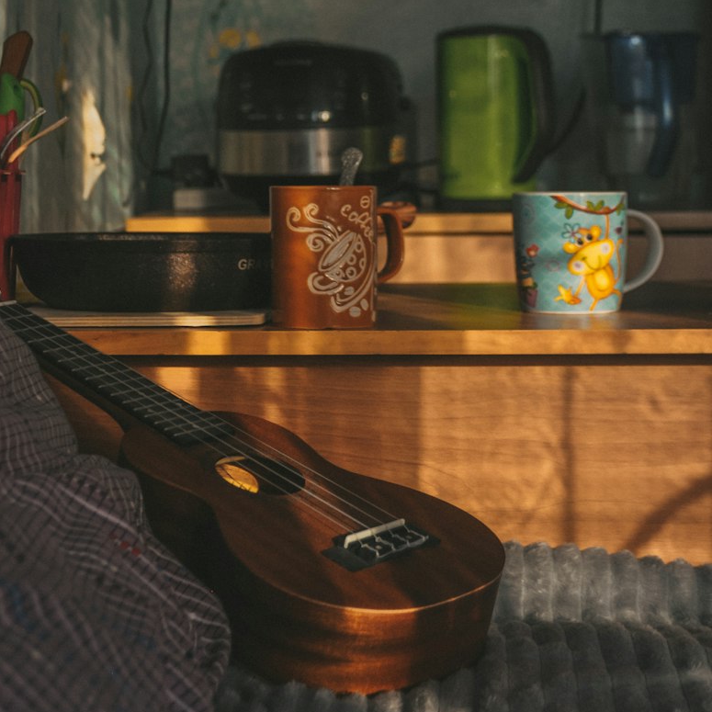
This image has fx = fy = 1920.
object length the green kettle at column 491, row 113 ... 0.22 metres
the black rice cooker at column 310, row 118 breadth ... 0.22 metres
the green kettle at column 491, row 113_width ... 0.14 metres
the black rice cooker at column 310, row 118 observed depth ... 2.15 metres
